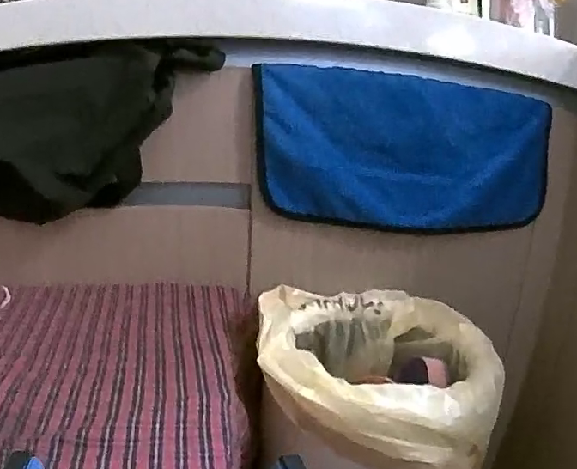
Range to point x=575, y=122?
60.9 cm

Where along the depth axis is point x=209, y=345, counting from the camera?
47.5 cm

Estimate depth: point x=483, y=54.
54.9 cm

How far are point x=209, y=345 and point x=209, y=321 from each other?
5.1 cm

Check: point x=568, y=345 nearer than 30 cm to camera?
no

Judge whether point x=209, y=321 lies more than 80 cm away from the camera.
no

